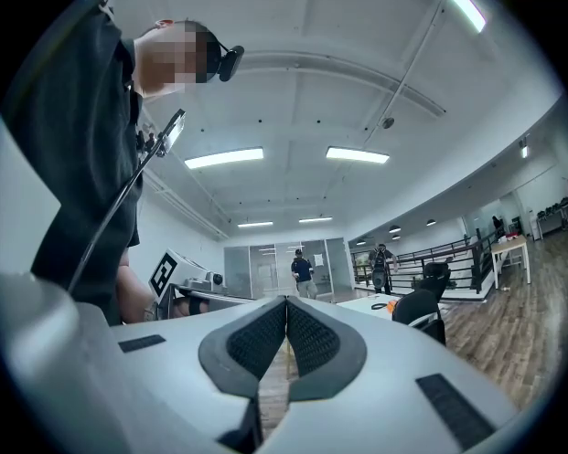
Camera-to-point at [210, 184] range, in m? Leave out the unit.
3.70

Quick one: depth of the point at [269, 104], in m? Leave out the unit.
1.81

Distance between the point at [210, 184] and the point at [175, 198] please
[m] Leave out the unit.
1.42

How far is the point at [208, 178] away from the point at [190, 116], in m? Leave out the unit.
1.87

